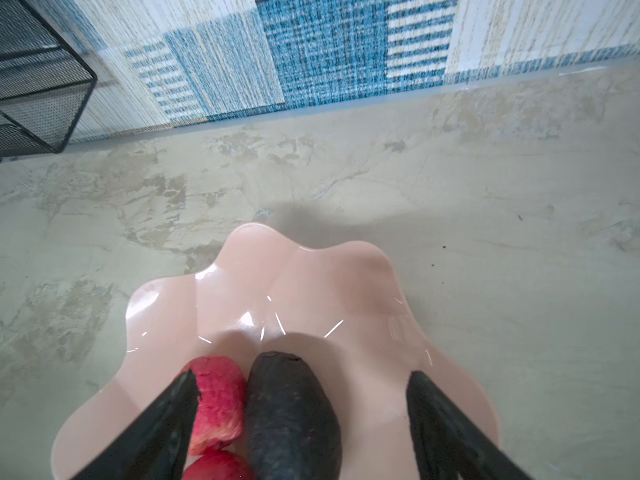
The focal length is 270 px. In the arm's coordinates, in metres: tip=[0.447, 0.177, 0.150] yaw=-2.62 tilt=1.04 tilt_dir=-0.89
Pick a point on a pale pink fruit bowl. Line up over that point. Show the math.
Pale pink fruit bowl: pixel (297, 270)
Spot straight below the gripper: (342, 402)
Offset right in the image: about -0.025 m
Offset up in the image: about 0.086 m
Image right, in the arm's axes = (cos(yaw), sin(yaw)) = (cos(-2.62), sin(-2.62)) = (-0.867, -0.498)
Image up, in the arm's axes = (-sin(yaw), cos(yaw)) = (0.498, -0.867)
Move = offset right * image right + offset up * image up = -0.025 * (-0.867, -0.498) + 0.086 * (0.498, -0.867) = (0.065, -0.062) m
Goal = tip + move = (0.447, 0.177) + (0.065, -0.062) = (0.512, 0.115) m
Length of the move = sqrt(0.065^2 + (-0.062)^2) = 0.090 m
Lined up to begin with (within 0.02 m)? 0.090 >= 0.02, so no
